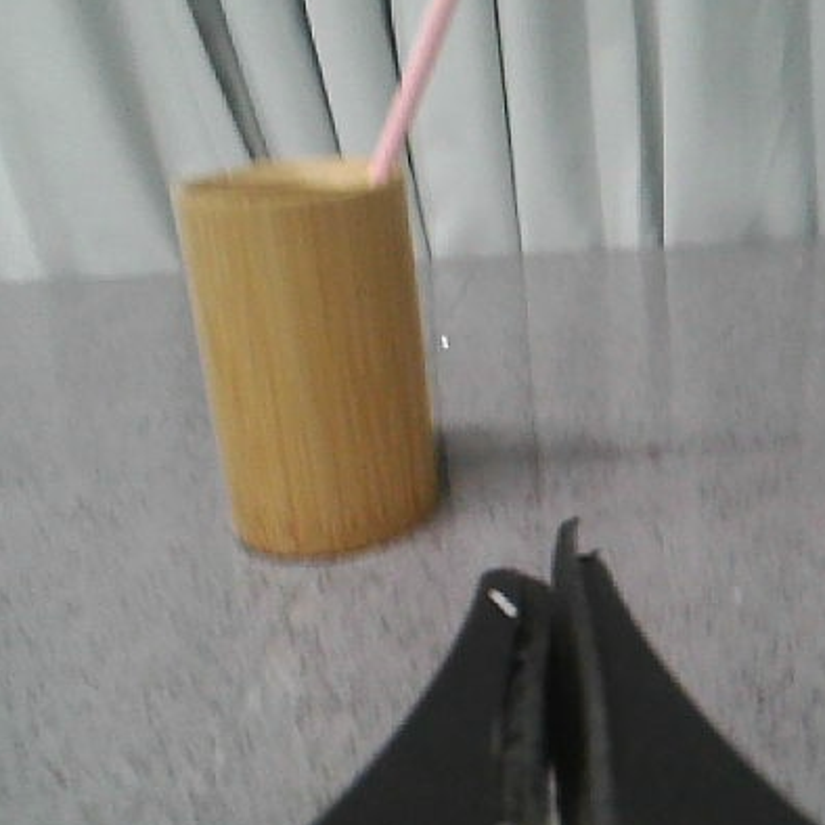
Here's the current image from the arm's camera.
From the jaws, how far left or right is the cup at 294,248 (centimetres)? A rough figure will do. 8 cm to the left, more or less.
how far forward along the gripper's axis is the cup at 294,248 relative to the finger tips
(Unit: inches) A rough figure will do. Looks like 9 in.
